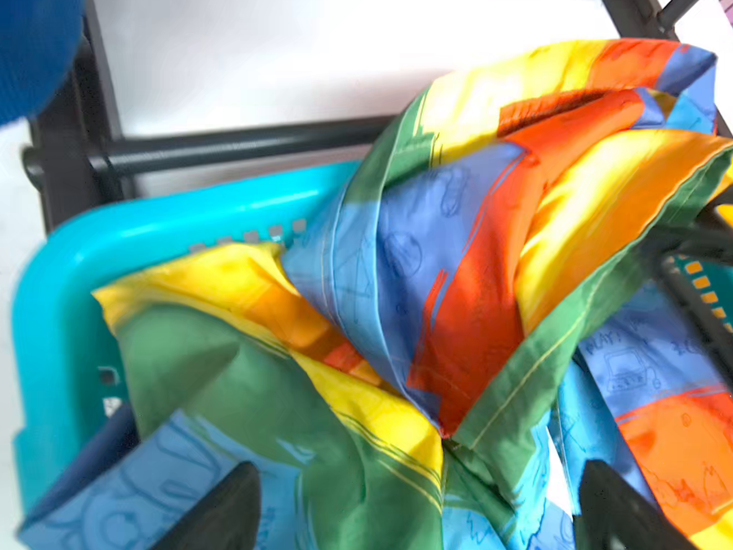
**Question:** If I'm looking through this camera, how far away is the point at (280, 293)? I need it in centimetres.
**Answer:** Maybe 17.9 centimetres.

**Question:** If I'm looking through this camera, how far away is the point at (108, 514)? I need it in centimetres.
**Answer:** Its depth is about 11.3 centimetres.

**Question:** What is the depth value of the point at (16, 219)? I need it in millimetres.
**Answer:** That's 242 millimetres.

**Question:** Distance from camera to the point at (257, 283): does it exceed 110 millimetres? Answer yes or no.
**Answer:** Yes.

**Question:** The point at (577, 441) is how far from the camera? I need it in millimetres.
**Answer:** The point at (577, 441) sits about 187 millimetres away.

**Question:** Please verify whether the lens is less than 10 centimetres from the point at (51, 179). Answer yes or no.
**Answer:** No.

